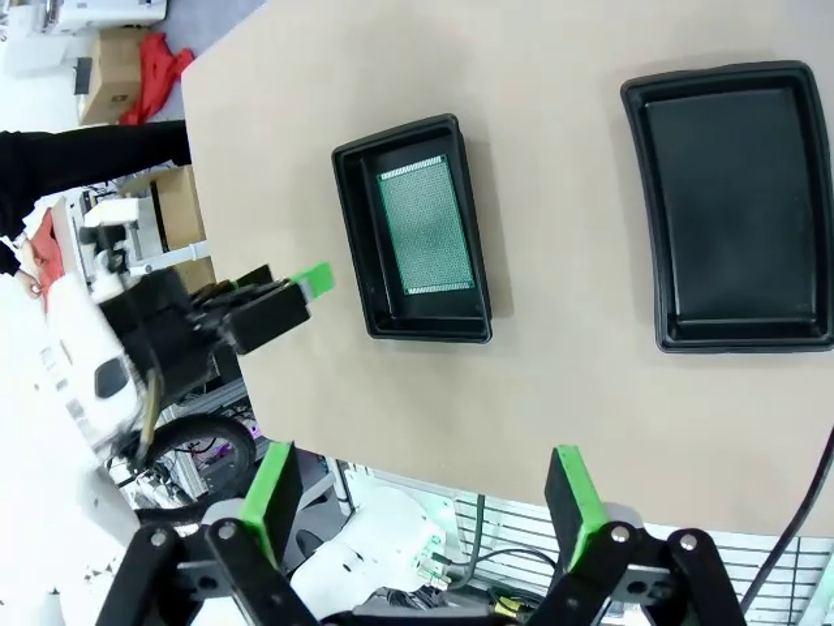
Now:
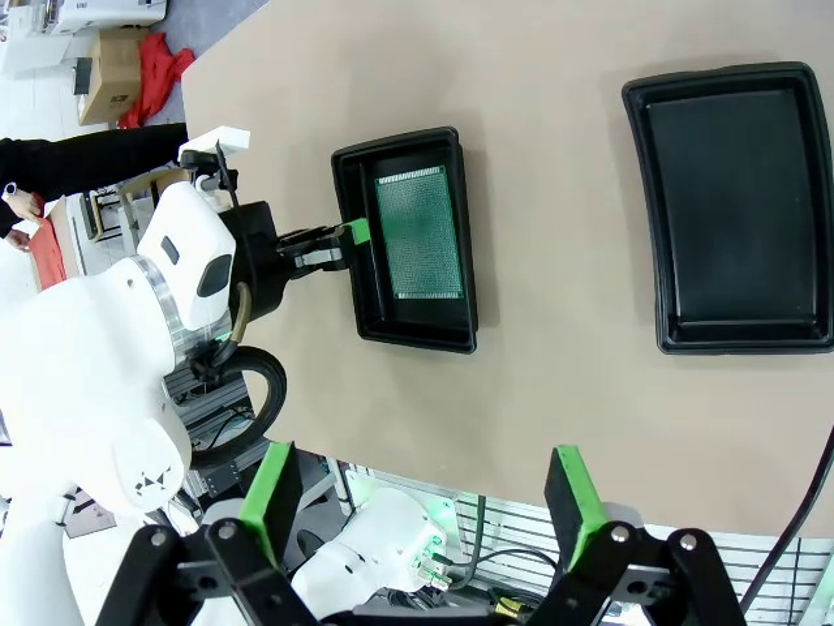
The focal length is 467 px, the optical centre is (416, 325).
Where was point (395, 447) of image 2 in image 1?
[395, 447]
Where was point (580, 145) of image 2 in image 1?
[580, 144]
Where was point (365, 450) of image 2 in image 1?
[367, 450]
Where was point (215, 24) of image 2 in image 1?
[216, 24]
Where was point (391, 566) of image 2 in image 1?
[390, 566]
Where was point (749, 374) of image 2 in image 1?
[749, 373]
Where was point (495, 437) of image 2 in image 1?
[495, 436]
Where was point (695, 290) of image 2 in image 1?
[694, 288]
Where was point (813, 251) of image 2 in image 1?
[813, 249]
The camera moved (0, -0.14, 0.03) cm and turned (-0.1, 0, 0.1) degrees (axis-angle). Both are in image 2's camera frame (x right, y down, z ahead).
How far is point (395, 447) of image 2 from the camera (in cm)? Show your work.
Match in image 1: (395, 447)
Lens distortion: small
With the camera's turn undone = (395, 447) rotated by (0.1, 0, -0.1) degrees = (395, 446)
Disparity in y = 446 − 447 = -1 px, too small to triangulate
Depth ≈ 54.0 cm
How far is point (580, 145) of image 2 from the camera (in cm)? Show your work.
Match in image 1: (580, 144)
Lens distortion: too large to triangulate
Depth ≈ 31.7 cm
